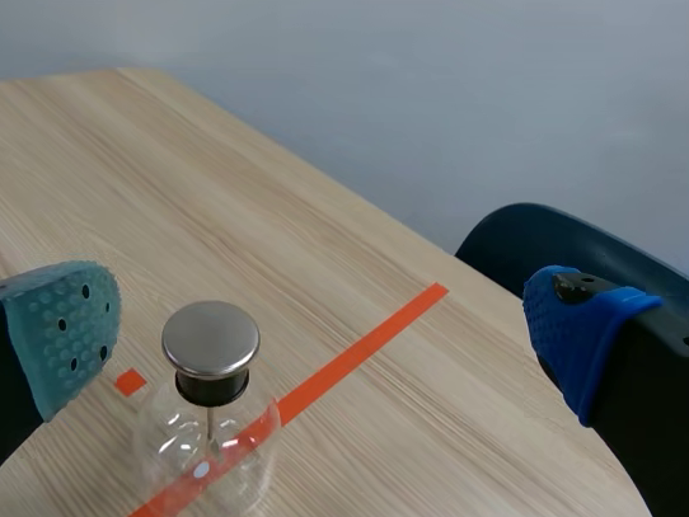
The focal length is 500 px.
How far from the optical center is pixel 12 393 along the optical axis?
84 millimetres

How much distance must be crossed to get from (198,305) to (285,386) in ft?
0.574

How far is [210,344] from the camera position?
25.6 cm

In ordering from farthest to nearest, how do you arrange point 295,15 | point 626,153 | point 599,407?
point 626,153 → point 295,15 → point 599,407

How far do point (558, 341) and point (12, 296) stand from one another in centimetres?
10.0

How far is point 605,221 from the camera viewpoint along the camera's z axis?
140.5 cm

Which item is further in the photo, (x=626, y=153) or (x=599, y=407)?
(x=626, y=153)

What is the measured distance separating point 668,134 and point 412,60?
0.780m

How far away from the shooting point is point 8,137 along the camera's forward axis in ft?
2.109

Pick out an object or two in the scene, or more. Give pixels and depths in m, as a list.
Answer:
- flask [210,428]: 0.279 m

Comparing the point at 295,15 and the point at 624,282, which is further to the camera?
the point at 295,15

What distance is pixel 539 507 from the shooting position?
377 millimetres

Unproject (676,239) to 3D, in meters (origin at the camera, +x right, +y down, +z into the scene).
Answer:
(1.083, -0.063, 1.558)

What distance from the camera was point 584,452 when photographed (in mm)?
424

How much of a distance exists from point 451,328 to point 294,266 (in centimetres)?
18.2

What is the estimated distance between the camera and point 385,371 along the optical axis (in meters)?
0.456

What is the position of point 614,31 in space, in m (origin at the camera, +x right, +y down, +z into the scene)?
(0.588, -0.496, 1.057)

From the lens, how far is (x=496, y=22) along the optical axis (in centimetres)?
98.4
